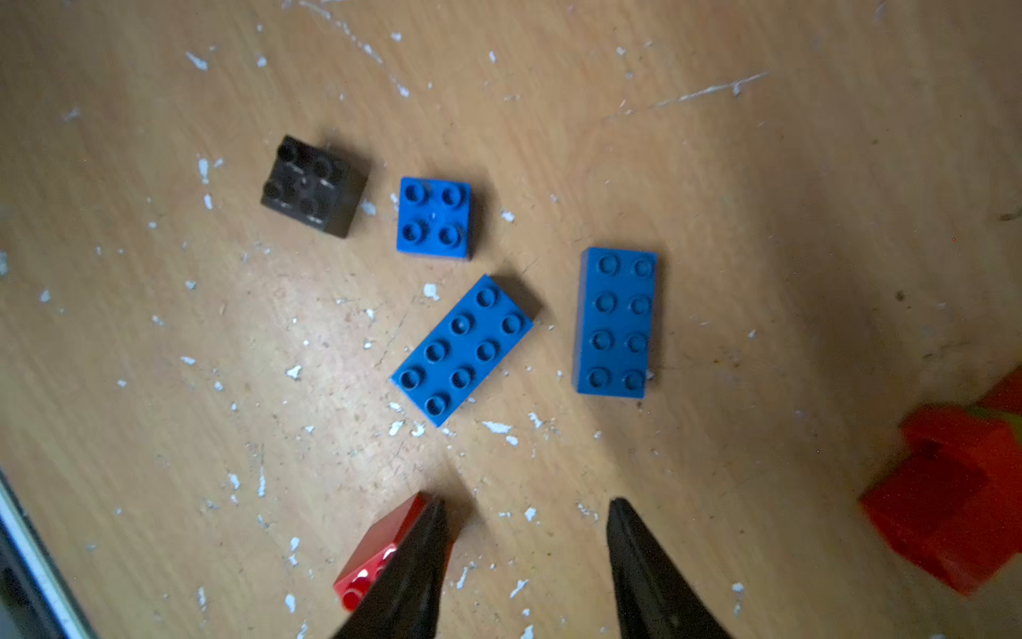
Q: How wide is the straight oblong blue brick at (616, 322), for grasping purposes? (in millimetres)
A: 34
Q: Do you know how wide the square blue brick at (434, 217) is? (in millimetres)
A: 33
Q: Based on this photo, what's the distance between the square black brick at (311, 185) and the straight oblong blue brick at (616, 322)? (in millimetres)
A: 148
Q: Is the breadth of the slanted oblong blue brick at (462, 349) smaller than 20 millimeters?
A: no
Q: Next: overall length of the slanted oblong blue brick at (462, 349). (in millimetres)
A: 63
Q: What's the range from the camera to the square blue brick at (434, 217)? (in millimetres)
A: 161
